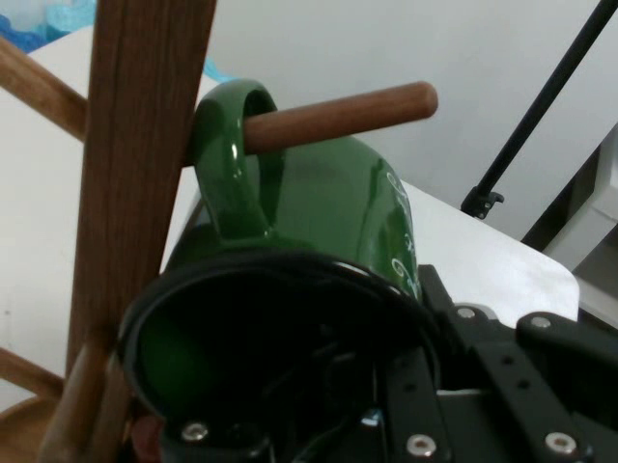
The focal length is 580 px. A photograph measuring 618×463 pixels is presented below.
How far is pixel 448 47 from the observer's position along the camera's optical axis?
36.91 inches

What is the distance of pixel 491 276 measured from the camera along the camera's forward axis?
1.634 feet

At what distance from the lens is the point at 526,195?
1.06 metres

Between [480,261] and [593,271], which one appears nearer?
[480,261]

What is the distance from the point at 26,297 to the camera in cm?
35.1

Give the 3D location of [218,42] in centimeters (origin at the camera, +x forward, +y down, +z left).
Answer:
(103.1, -33.1, 16.0)

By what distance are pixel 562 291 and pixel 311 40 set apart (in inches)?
25.33

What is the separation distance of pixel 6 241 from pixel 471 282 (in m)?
0.35

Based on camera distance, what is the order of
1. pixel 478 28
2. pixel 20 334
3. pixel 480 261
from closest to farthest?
pixel 20 334 < pixel 480 261 < pixel 478 28

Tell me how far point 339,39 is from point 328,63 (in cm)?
4.8

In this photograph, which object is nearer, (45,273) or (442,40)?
(45,273)

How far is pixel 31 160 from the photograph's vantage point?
1.409 feet

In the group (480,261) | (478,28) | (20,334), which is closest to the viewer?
(20,334)

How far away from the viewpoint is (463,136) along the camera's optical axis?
3.385ft

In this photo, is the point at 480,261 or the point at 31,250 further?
the point at 480,261

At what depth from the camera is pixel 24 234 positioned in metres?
0.38

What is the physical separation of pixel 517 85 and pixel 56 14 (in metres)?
0.69

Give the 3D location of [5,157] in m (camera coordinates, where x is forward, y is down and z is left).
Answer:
(0.424, -0.053, 0.219)

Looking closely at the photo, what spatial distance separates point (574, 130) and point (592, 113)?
0.04 m

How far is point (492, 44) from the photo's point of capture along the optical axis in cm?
91.5

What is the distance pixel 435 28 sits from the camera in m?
0.92

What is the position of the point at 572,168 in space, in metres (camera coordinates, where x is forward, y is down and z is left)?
(1.007, -0.107, -0.448)

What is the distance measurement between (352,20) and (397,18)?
7.2 centimetres
